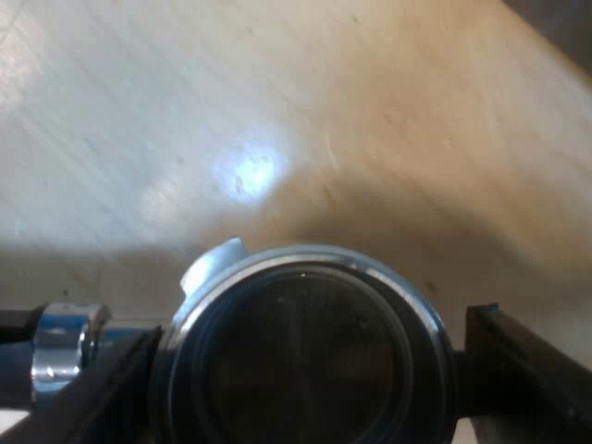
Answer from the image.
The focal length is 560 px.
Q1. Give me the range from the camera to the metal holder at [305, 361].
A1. Around 5 inches.

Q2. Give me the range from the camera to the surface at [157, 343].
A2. Around 4 inches.

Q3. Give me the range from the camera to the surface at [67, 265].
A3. Around 7 inches.

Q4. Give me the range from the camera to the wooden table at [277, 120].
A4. Around 7 inches.

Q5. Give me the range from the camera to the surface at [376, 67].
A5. Around 6 inches.

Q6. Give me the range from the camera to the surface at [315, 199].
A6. Around 7 inches.

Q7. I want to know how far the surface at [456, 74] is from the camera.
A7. Around 6 inches.

